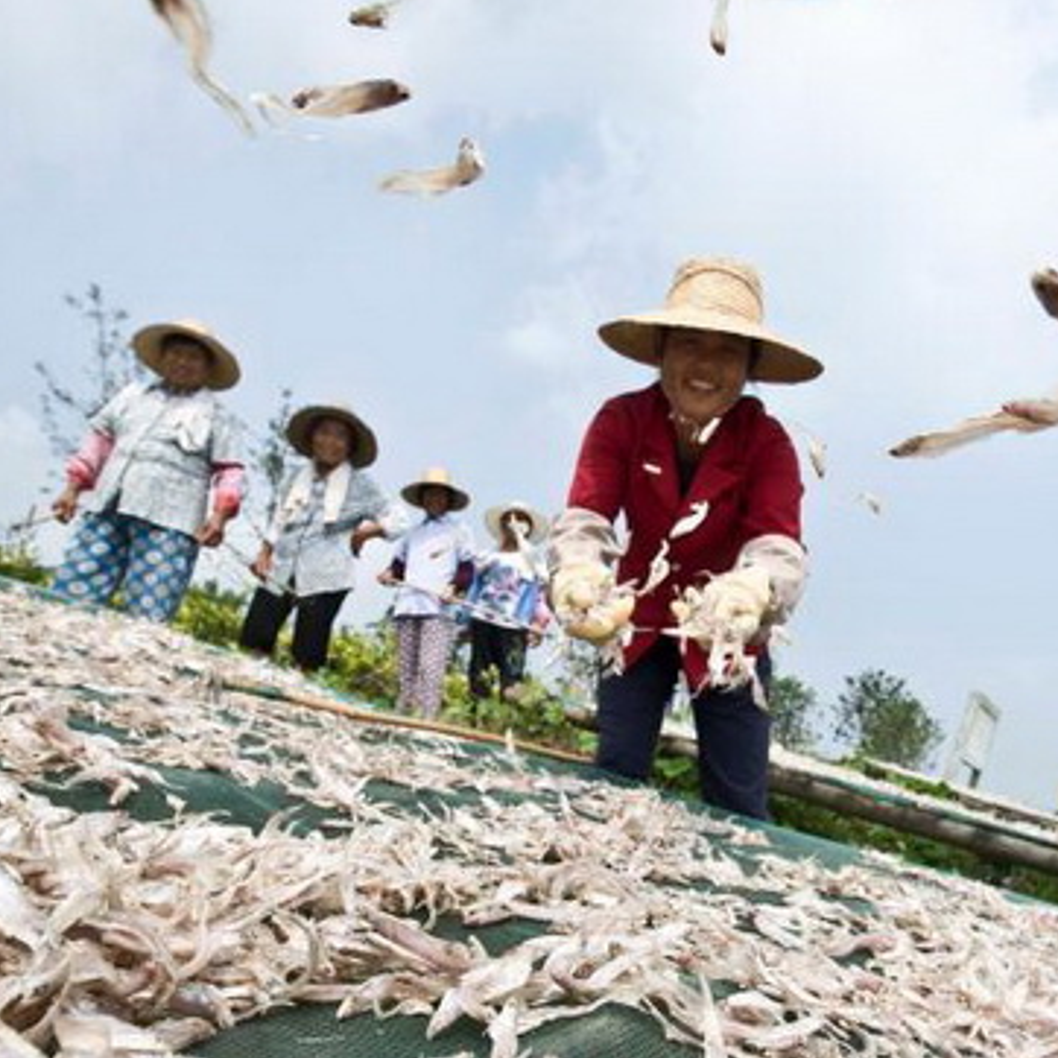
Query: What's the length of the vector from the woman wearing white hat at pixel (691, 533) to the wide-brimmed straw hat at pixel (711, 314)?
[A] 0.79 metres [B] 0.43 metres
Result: B
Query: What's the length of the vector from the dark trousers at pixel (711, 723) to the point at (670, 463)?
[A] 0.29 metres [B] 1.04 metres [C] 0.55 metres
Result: C
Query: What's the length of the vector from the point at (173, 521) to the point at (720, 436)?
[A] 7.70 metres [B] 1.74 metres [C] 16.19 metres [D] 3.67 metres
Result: B
